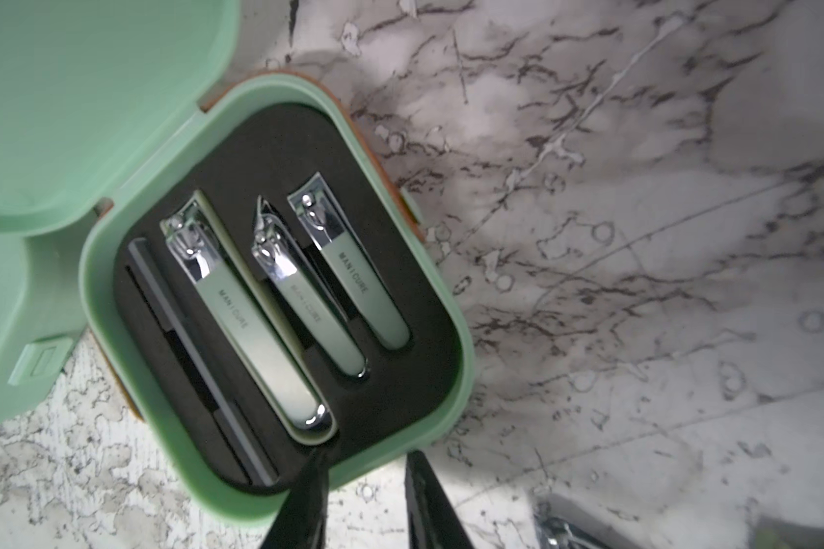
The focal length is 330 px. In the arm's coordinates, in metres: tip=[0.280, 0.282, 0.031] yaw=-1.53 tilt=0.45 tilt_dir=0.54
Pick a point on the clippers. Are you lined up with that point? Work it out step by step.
Clippers: pixel (260, 357)
Spot straight below the gripper: (375, 461)
Gap right in the image ≈ -0.038 m
Gap up in the image ≈ 0.028 m
Image right, in the arm's axes = (cos(yaw), sin(yaw)) = (cos(-1.53), sin(-1.53)) = (0.041, -0.999)
Image up, in the arm's axes = (-sin(yaw), cos(yaw)) = (0.999, 0.041)
Move = gap right × image right + gap up × image up = -0.038 × (0.041, -0.999) + 0.028 × (0.999, 0.041) = (0.026, 0.039) m
Goal = tip + move = (0.280, 0.282) + (0.026, 0.039) = (0.306, 0.321) m
Distance to move = √(0.026² + 0.039²) = 0.047 m
Lined up (within 0.02 m)? 0.047 ≥ 0.02, so no
